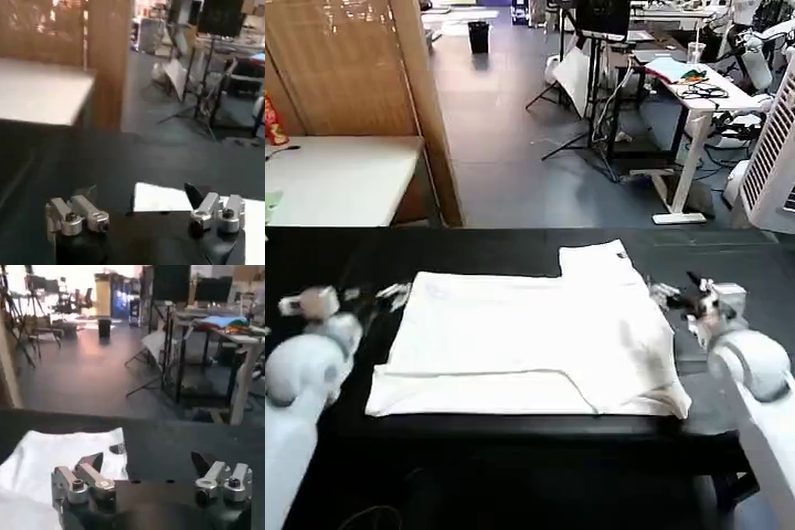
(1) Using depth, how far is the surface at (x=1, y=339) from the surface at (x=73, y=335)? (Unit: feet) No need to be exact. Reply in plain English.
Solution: About 15 ft, straight-line.
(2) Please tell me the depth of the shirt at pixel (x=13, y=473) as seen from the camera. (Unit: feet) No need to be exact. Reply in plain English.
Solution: Approximately 1 ft.
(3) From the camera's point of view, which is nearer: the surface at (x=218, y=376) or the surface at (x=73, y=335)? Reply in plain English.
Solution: The surface at (x=218, y=376) is in front.
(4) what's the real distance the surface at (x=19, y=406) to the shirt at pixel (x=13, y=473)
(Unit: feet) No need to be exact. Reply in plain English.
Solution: Best guess: 3 ft.
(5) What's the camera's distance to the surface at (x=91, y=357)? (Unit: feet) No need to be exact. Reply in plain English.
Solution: Estimated at 13 ft.
